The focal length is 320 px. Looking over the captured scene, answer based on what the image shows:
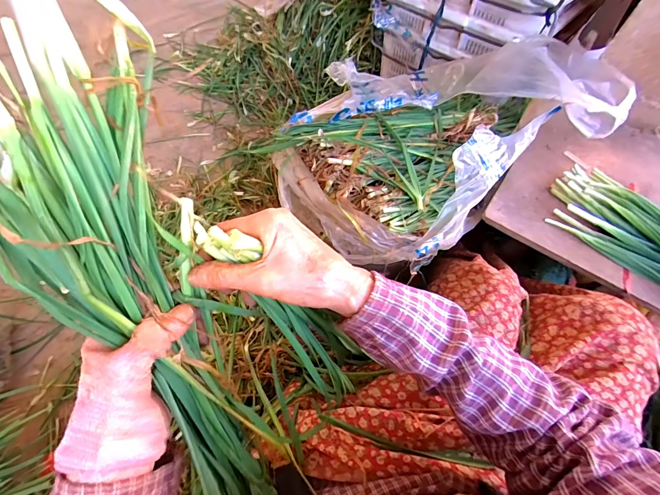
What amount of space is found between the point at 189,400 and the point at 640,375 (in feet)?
1.662

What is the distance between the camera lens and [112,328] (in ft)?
0.734

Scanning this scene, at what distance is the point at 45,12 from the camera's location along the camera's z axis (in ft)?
0.629

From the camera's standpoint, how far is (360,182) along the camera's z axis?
1.747 feet

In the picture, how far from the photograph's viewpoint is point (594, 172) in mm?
619

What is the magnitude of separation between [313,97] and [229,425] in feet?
4.321

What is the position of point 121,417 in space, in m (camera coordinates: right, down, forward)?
(-0.141, 0.115, 0.213)

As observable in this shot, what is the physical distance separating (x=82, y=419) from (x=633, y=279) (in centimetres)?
72.4

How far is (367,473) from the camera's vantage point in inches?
14.10

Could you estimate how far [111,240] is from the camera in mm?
224

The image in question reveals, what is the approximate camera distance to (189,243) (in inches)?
9.26

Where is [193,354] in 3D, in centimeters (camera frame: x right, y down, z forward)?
(-11.1, 8.7, 25.5)

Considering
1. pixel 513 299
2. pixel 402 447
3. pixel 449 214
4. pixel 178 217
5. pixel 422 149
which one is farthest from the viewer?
pixel 178 217

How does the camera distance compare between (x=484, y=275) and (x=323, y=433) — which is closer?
(x=323, y=433)

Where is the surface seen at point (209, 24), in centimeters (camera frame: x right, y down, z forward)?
(-67.1, -124.7, 176.7)

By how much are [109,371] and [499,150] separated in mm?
585

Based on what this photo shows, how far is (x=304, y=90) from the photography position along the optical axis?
1.309m

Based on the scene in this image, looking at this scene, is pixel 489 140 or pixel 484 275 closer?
pixel 484 275

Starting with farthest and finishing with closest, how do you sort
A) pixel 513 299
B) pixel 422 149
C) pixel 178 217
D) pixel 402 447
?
pixel 178 217 → pixel 422 149 → pixel 513 299 → pixel 402 447

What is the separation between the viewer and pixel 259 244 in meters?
0.231

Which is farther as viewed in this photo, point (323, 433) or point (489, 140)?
point (489, 140)

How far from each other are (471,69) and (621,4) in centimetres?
46.7

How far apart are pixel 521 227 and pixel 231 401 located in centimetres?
50.3
